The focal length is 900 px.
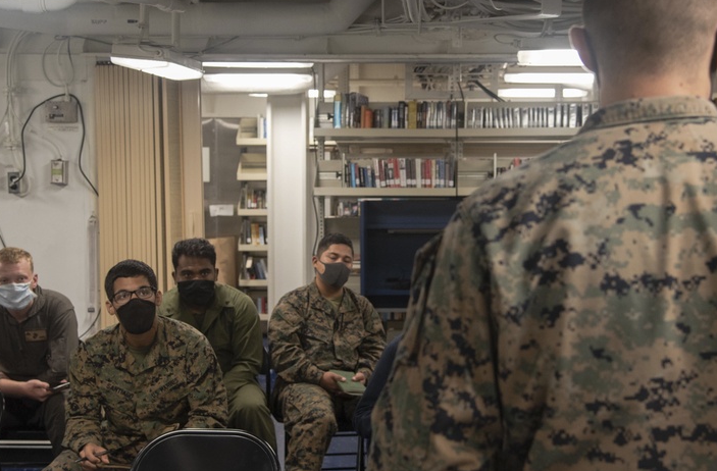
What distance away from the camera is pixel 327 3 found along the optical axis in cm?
638

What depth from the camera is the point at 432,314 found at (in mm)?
1072

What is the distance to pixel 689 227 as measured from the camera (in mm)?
1009

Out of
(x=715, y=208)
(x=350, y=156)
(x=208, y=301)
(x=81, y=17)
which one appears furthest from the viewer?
(x=350, y=156)

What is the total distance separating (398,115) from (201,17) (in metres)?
1.75

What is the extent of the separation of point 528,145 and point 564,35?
2140mm

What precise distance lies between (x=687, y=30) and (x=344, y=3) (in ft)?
17.7

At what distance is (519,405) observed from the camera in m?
1.05

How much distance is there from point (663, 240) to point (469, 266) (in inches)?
8.5

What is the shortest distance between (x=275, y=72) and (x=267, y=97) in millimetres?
1703

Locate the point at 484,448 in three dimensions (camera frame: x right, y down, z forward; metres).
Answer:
(0.15, 0.25, 1.06)

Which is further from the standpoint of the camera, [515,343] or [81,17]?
[81,17]

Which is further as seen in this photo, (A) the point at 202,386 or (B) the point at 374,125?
(B) the point at 374,125

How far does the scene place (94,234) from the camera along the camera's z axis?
22.9ft

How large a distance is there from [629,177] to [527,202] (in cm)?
12

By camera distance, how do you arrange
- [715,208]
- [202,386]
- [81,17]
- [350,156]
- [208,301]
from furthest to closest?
[350,156], [81,17], [208,301], [202,386], [715,208]

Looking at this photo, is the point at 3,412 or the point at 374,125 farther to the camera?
the point at 374,125

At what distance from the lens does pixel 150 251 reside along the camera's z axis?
23.0ft

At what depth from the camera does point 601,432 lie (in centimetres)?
102

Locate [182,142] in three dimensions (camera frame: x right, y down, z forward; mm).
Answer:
(-1401, -741, 7142)

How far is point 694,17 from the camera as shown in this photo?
3.47ft

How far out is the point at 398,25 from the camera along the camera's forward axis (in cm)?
652

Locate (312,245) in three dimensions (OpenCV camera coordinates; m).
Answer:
(-0.43, 0.09, 8.42)
